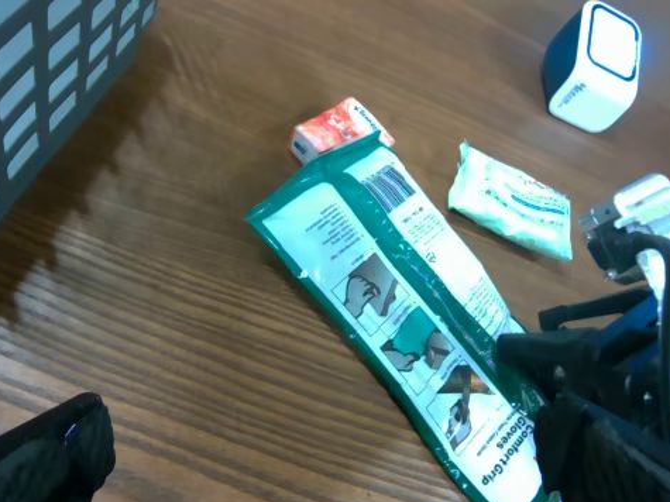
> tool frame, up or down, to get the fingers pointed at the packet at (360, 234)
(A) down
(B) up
A
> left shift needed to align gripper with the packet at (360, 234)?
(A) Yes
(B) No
B
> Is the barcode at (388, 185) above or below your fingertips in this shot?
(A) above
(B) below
A
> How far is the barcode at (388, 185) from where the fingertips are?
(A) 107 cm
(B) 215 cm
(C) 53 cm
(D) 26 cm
D
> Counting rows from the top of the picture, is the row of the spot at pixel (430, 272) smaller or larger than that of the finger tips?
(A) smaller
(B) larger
A
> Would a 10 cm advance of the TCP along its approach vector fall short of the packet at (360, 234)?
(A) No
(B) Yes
B
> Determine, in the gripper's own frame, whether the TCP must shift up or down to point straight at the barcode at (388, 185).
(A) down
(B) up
A
